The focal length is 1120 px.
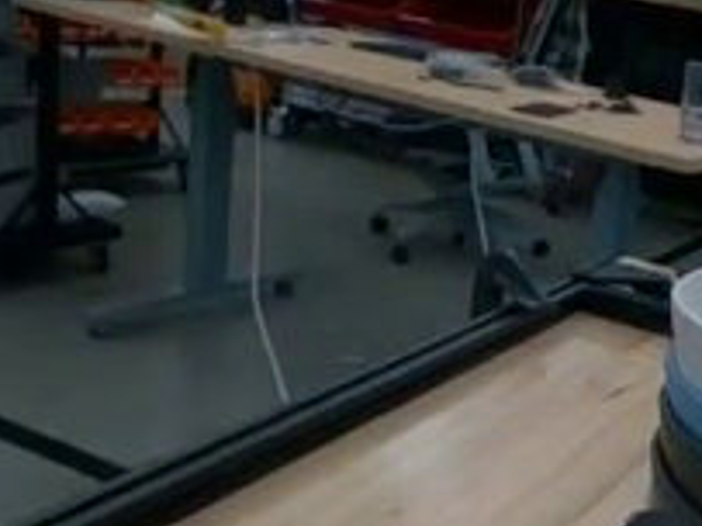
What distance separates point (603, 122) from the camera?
2.40 meters

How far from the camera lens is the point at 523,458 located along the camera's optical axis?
0.56 meters

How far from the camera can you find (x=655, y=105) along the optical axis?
2745 millimetres

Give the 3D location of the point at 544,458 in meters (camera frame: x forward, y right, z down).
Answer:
(0.562, 0.098, 0.099)

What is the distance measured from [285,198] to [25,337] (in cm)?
186.1

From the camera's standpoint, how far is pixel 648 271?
90.9 cm

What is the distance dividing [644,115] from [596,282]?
1836 millimetres

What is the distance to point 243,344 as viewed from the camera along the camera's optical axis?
131.85 inches

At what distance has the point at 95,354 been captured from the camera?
3.18m

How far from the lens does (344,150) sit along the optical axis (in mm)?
5735

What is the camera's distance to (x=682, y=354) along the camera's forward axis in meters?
0.29

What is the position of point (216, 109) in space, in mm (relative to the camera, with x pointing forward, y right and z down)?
(3478, -365, -437)

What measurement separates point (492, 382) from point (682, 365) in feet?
1.23

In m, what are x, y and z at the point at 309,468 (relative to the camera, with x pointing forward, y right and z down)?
(0.532, -0.018, 0.096)

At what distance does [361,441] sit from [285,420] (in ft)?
0.13

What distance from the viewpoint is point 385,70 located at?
2783mm
